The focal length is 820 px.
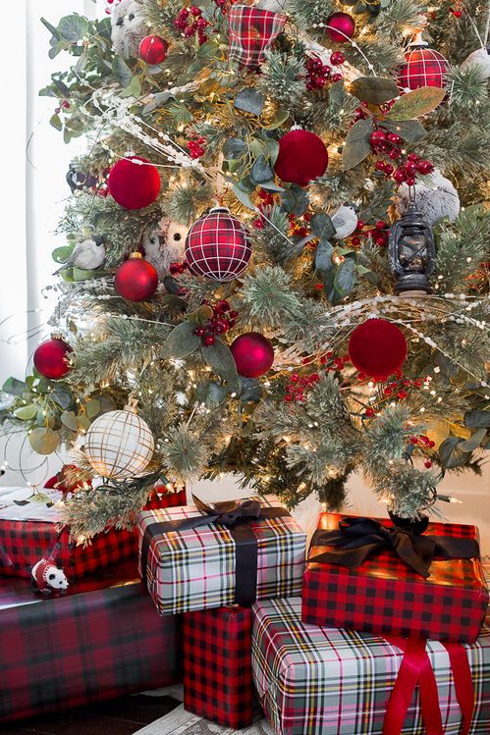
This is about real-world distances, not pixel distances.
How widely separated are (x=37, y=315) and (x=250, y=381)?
1.16 m

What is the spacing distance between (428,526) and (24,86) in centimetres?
168

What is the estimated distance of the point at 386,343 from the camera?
1.15 m

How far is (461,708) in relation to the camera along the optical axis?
1156 mm

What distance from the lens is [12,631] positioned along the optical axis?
1206 mm

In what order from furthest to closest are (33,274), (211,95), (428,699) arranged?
(33,274) > (211,95) > (428,699)

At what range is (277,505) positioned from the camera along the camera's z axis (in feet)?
4.53

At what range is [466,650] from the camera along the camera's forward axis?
3.75 feet

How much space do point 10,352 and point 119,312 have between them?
110cm

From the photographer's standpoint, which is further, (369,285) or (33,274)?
(33,274)

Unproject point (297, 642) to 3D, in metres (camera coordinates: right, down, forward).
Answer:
(0.07, 0.38, 1.14)

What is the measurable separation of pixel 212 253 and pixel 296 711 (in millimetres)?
636

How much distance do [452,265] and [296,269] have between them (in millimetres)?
238

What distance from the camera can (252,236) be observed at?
49.2 inches

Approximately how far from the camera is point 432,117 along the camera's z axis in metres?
1.30

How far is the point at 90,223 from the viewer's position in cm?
139

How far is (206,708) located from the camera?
49.3 inches

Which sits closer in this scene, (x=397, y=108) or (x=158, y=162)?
(x=397, y=108)

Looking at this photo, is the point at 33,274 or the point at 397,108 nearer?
the point at 397,108

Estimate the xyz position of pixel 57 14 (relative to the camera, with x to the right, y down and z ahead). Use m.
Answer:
(-0.51, -0.97, 2.21)

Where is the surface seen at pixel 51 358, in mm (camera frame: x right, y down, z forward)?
(-323, -15, 1361)

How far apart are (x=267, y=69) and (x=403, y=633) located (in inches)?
32.9

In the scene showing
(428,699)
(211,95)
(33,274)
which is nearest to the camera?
(428,699)
